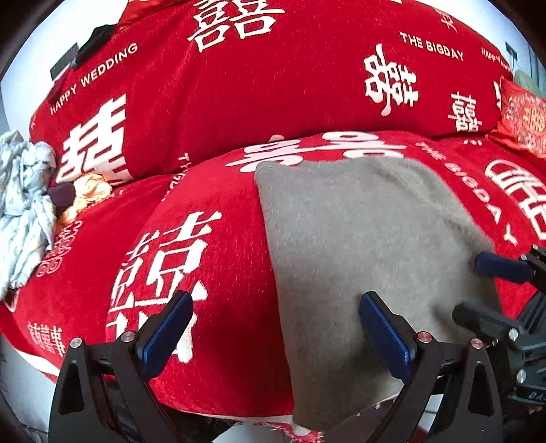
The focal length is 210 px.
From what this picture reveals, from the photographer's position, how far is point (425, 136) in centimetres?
47.7

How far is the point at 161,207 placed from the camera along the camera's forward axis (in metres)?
0.375

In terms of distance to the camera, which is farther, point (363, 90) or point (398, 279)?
point (363, 90)

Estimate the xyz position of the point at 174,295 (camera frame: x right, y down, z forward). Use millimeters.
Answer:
(-55, 34, 103)

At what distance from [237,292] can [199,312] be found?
4.5 centimetres

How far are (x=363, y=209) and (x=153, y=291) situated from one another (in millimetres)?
242

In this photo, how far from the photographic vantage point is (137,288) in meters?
0.220

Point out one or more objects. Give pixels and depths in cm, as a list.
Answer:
- red printed sofa cover [212,266]: 21.9 cm

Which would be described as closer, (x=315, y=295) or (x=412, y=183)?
(x=315, y=295)

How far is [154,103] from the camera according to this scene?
1.338 feet

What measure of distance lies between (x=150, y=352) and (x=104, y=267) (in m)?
0.327

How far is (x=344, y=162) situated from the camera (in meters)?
0.258

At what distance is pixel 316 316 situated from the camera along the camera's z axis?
12.0cm

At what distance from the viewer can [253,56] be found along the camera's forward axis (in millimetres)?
363

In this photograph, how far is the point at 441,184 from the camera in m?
0.182

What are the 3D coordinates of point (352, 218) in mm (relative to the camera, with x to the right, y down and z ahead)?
(65, -12, 170)

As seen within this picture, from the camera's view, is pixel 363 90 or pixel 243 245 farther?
pixel 363 90

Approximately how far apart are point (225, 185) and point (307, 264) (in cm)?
24.8
